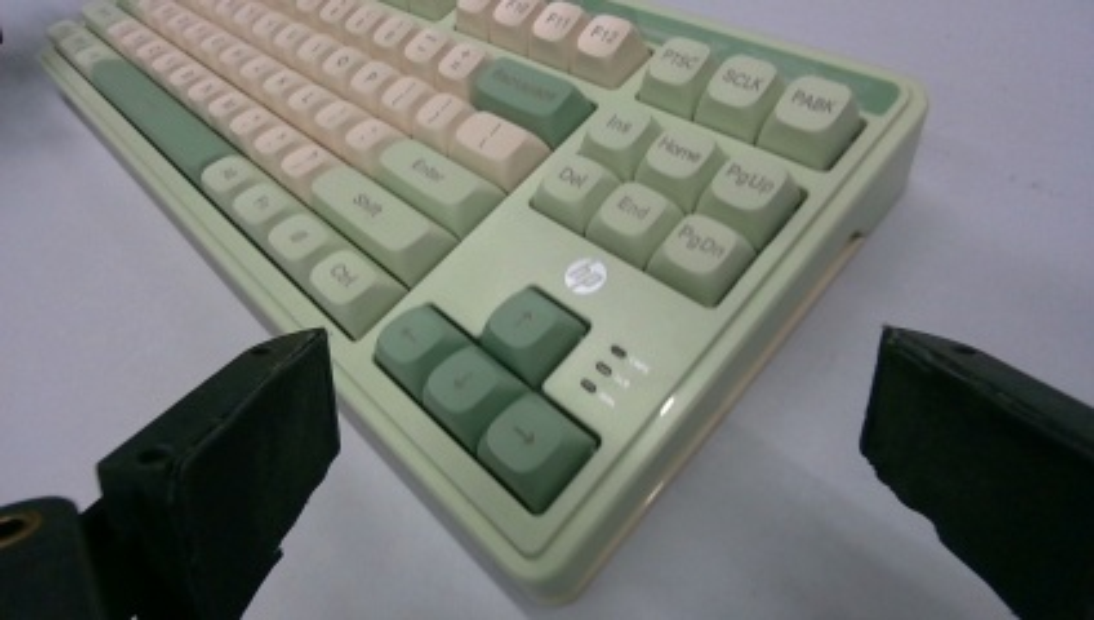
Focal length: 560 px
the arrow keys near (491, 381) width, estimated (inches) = 0.6
